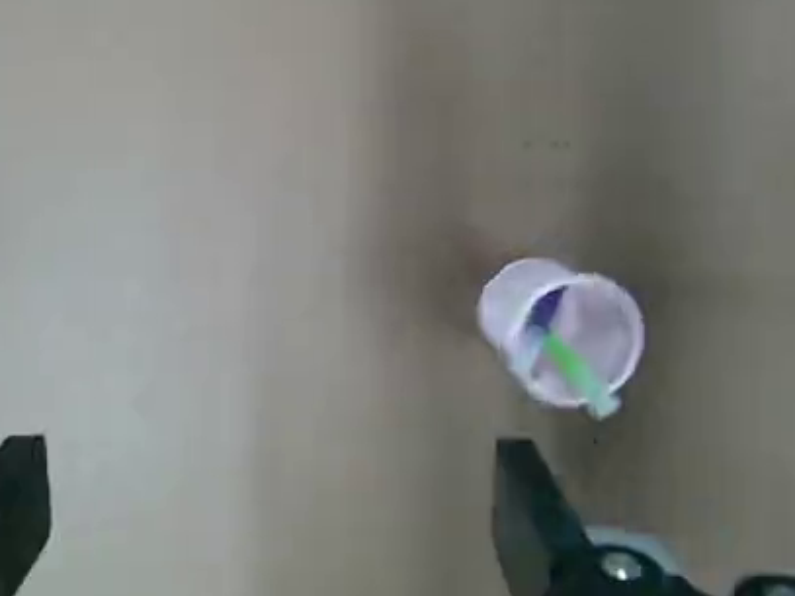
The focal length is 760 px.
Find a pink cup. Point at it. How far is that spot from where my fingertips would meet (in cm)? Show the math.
Where the fingertips would meet: pixel (275, 450), depth ≈ 15.6 cm
Pink cup: pixel (610, 323), depth ≈ 53.3 cm
Ahead = object depth - fingertip depth = 53.3 - 15.6 = 37.7 cm
Right of the fingertips ≈ 21.6 cm
Down from the fingertips ≈ 3.3 cm
Straight-line distance = sqrt(ahead^2 + right^2 + down^2) = sqrt(37.7^2 + 21.6^2 + 3.3^2) = 43.6 cm
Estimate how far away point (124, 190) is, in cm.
58.5
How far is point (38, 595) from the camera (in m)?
0.609
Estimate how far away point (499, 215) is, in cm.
60.1
